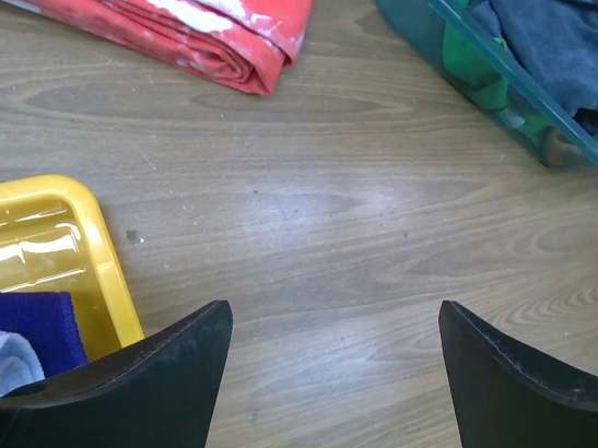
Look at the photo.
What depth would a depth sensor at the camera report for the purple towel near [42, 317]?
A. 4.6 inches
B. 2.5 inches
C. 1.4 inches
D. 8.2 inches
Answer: D
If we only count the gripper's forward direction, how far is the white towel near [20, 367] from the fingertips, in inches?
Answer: 0.2 inches
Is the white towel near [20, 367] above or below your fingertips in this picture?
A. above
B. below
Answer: B
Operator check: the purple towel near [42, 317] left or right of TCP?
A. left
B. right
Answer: A
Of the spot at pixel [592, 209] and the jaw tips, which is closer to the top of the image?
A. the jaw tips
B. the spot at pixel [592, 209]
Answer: B
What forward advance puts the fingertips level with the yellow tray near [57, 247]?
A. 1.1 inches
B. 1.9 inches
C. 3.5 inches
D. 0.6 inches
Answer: C
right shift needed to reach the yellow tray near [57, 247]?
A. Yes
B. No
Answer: B
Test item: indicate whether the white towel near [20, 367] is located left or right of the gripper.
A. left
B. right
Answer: A
